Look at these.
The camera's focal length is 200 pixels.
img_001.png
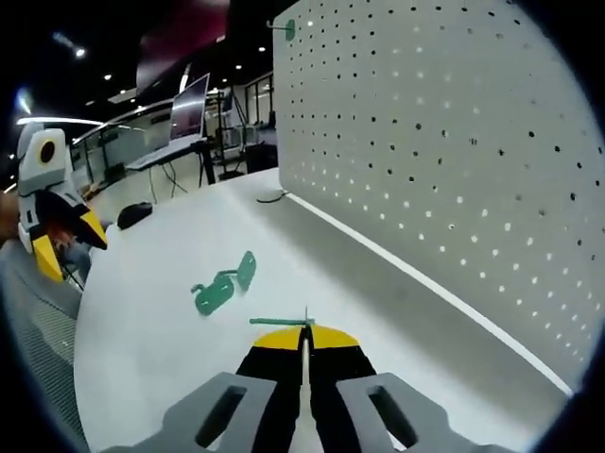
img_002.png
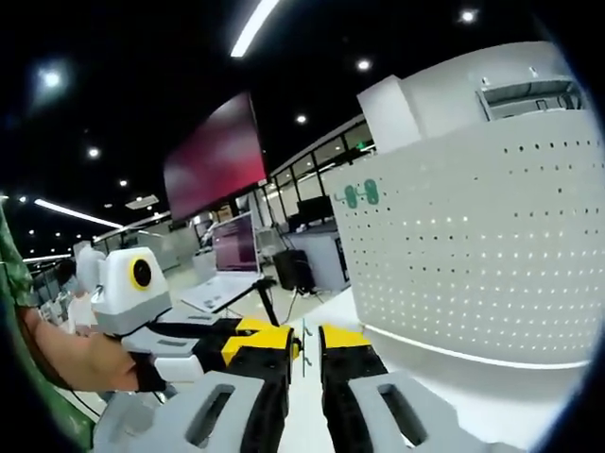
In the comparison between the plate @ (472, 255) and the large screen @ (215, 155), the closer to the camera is the plate.
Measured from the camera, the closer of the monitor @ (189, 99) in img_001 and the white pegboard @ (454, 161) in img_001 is the white pegboard.
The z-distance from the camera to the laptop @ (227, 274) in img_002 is 33.1 inches.
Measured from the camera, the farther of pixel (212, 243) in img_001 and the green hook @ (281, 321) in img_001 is pixel (212, 243) in img_001.
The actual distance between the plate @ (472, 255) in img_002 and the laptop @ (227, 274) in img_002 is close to 34.6 inches.
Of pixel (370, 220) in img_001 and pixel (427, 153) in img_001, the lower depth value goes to pixel (427, 153) in img_001.
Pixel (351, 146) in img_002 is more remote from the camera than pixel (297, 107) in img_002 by 21.9 inches.
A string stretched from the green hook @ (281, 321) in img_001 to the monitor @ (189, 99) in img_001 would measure 31.9 inches.
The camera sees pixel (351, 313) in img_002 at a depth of 20.9 inches.
